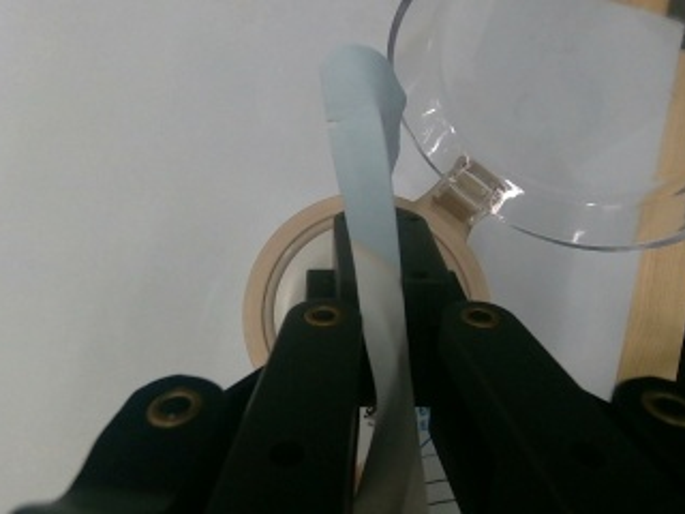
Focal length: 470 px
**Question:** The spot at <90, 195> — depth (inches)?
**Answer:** About 9.6 in from the camera.

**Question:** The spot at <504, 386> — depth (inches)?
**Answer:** About 2.5 in from the camera.

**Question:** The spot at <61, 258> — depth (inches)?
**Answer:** About 9.4 in from the camera.

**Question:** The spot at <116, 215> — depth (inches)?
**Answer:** About 9.6 in from the camera.

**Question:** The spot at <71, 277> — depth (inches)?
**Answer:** About 9.4 in from the camera.

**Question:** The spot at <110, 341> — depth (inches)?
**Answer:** About 9.3 in from the camera.

